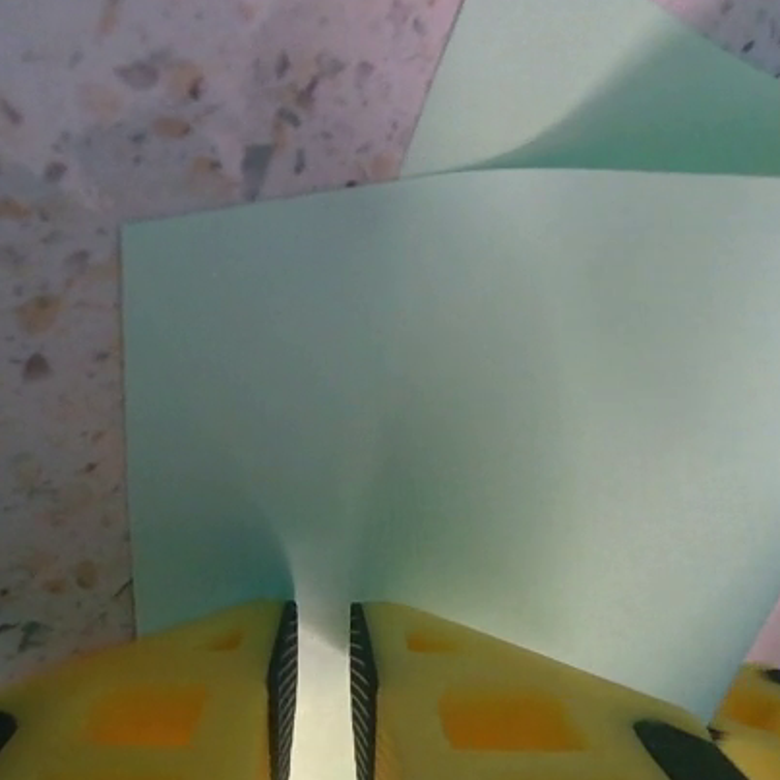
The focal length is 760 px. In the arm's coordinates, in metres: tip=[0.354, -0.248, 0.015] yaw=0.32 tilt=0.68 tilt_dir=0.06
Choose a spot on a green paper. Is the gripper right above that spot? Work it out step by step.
Green paper: at (566, 72)
Spot straight below the gripper: (317, 626)
Gap right in the image ≈ 0.033 m
Gap up in the image ≈ 0.061 m
Image right, in the arm's axes = (cos(yaw), sin(yaw)) = (cos(0.32), sin(0.32)) = (0.949, 0.315)
Image up, in the arm's axes = (-sin(yaw), cos(yaw)) = (-0.315, 0.949)
Move = gap right × image right + gap up × image up = 0.033 × (0.949, 0.315) + 0.061 × (-0.315, 0.949) = (0.012, 0.068) m
Goal = tip + move = (0.354, -0.248) + (0.012, 0.068) = (0.366, -0.180) m
Distance to move = √(0.012² + 0.068²) = 0.069 m
Lined up (within 0.02 m)? 0.069 ≥ 0.02, so no
